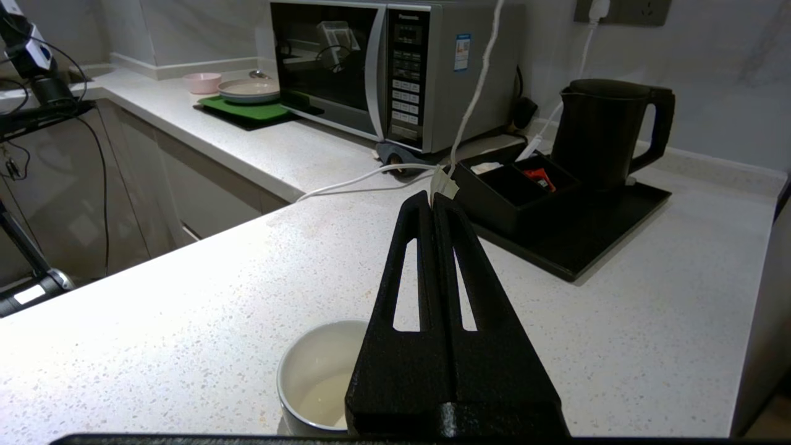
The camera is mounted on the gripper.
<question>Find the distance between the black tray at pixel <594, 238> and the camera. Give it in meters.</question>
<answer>Depth: 0.562 meters.</answer>
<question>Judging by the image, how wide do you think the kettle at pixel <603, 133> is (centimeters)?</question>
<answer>Somewhere near 16.5 centimeters.</answer>
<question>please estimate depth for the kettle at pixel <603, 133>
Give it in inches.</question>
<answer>Its depth is about 23.6 inches.</answer>
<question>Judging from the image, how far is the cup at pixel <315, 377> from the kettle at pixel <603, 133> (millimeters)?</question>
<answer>Looks like 540 millimeters.</answer>
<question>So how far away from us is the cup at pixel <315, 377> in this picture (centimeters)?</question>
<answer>Around 28.6 centimeters.</answer>
